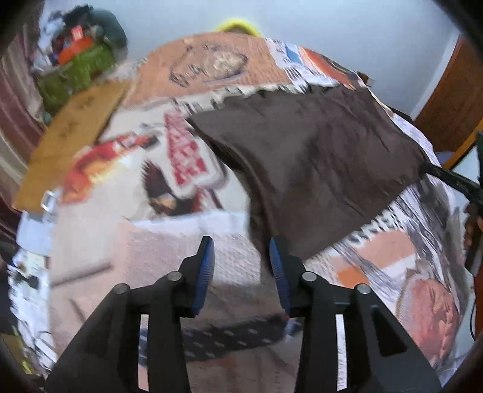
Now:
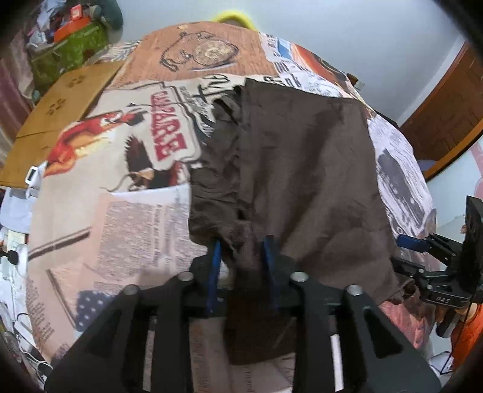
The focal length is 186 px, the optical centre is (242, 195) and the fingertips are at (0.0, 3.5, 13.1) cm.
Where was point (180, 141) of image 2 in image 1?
[200, 165]
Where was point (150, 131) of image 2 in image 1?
[166, 154]
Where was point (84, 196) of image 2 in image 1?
[102, 226]
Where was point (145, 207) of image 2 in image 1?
[168, 237]
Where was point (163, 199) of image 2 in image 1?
[186, 228]
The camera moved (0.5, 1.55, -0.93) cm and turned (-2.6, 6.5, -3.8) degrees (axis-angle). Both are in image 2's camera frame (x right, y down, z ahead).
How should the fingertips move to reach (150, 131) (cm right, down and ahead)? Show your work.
Same point in image 1: (166, 154)
Lens distortion: too large to triangulate
Depth by eye ≈ 20.4 cm
Right of the camera ≈ -11.5 cm
Down from the camera ≈ -8.1 cm
From the fingertips = (right, down, depth) - fingertips = (-11.5, -8.1, 20.4) - (0.0, 3.5, 13.1) = (-11.5, -11.6, 7.3) cm
If I closed now, would that point be between the fingertips? no
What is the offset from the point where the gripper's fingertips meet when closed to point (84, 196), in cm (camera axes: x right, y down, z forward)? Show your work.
Same point in image 1: (102, 226)
Lens distortion: too large to triangulate
Depth by eye ≈ 15.8 cm
Right of the camera ≈ -18.4 cm
Down from the camera ≈ 0.2 cm
From the fingertips = (right, down, depth) - fingertips = (-18.4, 0.2, 15.8) - (0.0, 3.5, 13.1) = (-18.4, -3.3, 2.7) cm
If I closed now, would that point be between the fingertips? no
